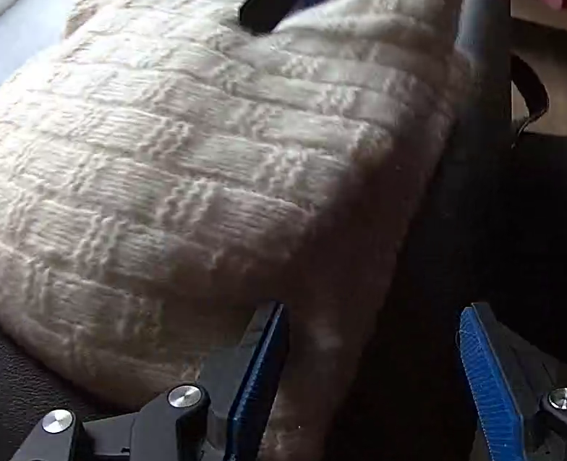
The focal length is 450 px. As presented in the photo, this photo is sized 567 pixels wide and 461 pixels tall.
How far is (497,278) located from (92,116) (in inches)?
8.02

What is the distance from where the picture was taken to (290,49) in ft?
0.574

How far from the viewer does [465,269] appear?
0.200 m

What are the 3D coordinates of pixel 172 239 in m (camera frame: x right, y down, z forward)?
(-0.036, 0.003, 0.139)

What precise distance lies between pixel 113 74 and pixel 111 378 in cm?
12.3

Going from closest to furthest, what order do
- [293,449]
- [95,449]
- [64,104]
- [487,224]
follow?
[95,449]
[293,449]
[64,104]
[487,224]

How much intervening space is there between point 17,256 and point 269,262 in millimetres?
101

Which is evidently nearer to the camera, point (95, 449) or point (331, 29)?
point (95, 449)

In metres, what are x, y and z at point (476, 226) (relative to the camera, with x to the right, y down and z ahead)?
(0.098, -0.001, 0.211)

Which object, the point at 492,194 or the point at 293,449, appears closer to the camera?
the point at 293,449

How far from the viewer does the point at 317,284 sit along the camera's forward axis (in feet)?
0.471

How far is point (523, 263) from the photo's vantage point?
213 mm

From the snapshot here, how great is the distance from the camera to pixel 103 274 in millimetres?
142

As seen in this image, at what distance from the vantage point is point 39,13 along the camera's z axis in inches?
16.24

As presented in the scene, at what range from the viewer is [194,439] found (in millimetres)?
77

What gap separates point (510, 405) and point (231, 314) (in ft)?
0.300

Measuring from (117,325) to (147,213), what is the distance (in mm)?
39

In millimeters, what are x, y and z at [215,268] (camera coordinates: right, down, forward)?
(-22, 12, 138)

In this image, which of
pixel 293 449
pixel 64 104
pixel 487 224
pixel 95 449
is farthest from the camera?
pixel 487 224

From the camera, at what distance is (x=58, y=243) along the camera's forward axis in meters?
0.146

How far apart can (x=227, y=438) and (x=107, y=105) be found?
0.140 m

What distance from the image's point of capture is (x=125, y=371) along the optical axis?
14.5 cm

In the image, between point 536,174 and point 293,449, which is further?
point 536,174
